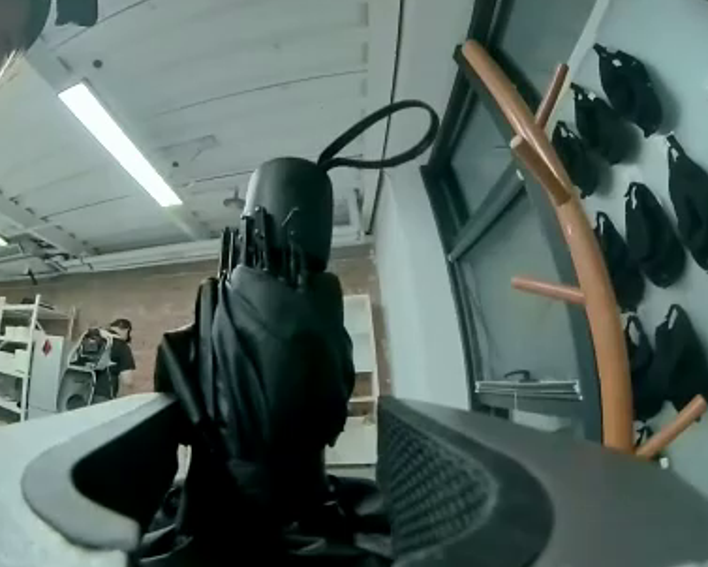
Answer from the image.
distance camera to the spot at (365,177): 8.0 ft
deeper object, the spot at (235,460) vs the spot at (417,190): the spot at (417,190)
the spot at (121,312) depth: 8.8 ft
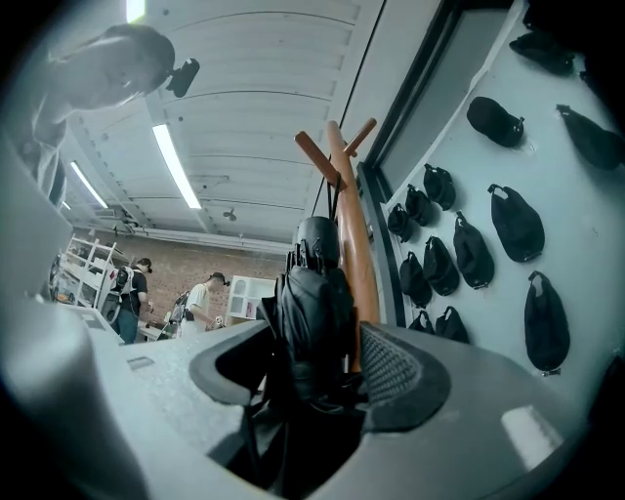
distance camera to the spot at (420,330): 1.7 ft
deeper object, the spot at (315,268) vs the spot at (424,181): the spot at (424,181)
the spot at (204,179) depth: 5.6 ft
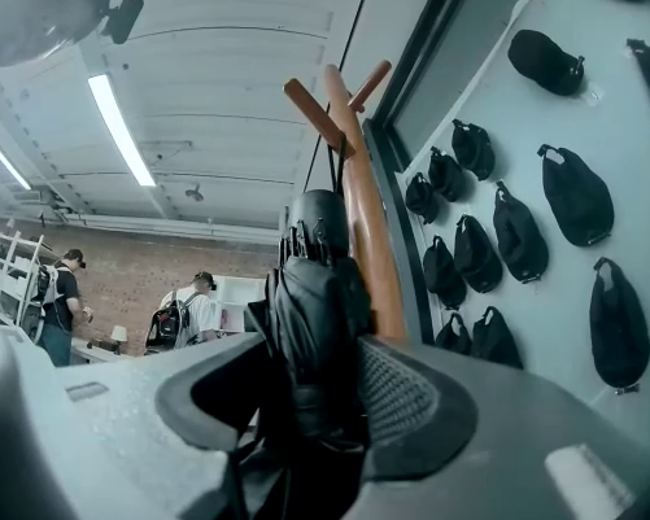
distance camera to the spot at (206,173): 6.2 ft
deeper object, the spot at (173,165) vs the spot at (227,221): the spot at (227,221)
the spot at (312,250) depth: 0.4 ft
